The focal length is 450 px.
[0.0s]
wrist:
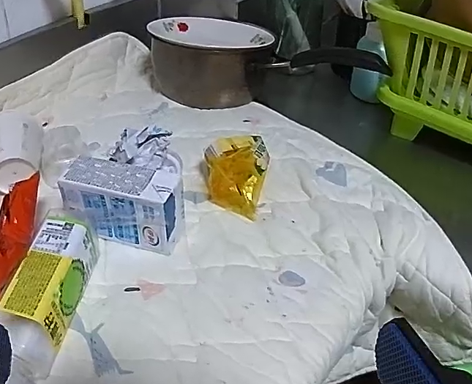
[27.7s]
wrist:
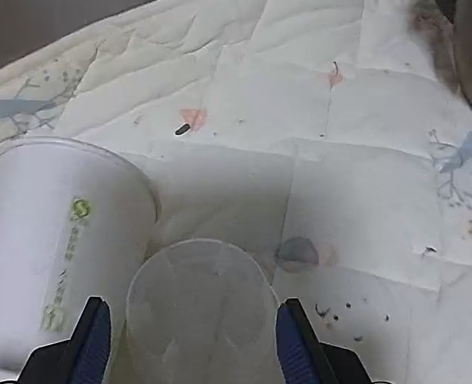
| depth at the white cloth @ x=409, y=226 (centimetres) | 20.4 |
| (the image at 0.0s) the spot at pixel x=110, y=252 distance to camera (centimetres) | 40.4 |
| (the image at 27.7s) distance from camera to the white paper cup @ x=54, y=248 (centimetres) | 13.8 |
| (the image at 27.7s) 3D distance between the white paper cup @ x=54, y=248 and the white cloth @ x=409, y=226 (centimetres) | 15.7 |
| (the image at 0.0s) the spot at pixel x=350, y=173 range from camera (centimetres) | 51.7 |
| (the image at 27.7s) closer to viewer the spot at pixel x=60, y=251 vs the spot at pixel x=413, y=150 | spot at pixel x=60, y=251 |
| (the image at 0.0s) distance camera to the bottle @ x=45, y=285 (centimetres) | 30.3 |
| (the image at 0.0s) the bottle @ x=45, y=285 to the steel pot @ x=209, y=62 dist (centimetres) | 38.1 |
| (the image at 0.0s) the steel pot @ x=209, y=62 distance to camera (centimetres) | 57.9 |
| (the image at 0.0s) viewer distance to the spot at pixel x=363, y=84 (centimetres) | 68.2 |
